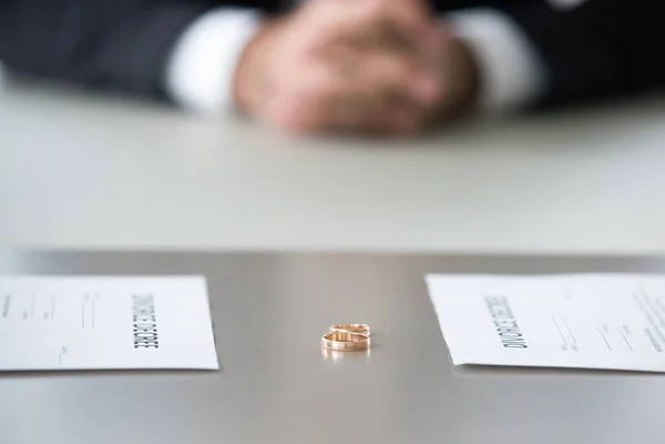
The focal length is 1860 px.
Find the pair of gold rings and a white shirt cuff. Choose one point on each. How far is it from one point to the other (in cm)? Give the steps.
Pair of gold rings: at (347, 337), depth ≈ 78.7 cm
White shirt cuff: at (210, 59), depth ≈ 130.0 cm
Difference in the image plane ≈ 18.6 cm
Depth difference = 130.0 - 78.7 = 51.3 cm
Distance = sqrt(difference in the image plane^2 + depth difference^2) = sqrt(18.6^2 + 51.3^2) = 54.6 cm
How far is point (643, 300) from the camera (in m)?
0.834
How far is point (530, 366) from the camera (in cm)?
77.0
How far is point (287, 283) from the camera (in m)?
0.847
